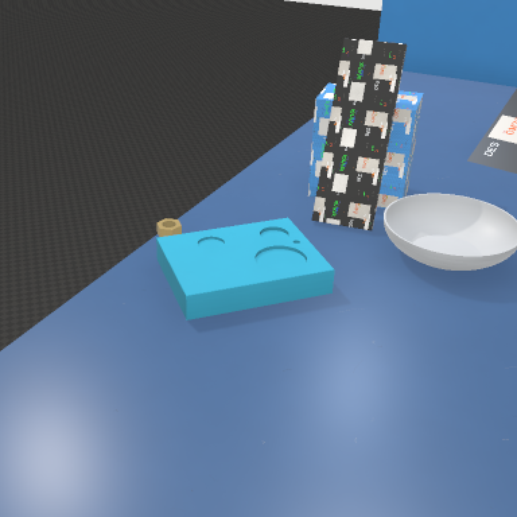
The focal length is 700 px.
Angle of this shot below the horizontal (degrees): 31
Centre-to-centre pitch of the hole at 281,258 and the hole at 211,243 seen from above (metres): 0.077
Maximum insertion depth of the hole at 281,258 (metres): 0.004
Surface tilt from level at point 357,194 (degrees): 64
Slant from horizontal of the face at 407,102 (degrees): 1
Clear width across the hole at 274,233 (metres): 0.031
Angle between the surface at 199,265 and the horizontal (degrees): 0
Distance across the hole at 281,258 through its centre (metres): 0.053
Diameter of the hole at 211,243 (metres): 0.029
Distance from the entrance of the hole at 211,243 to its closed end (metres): 0.003
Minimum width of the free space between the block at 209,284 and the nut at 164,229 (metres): 0.037
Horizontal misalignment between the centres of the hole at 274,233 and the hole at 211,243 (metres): 0.071
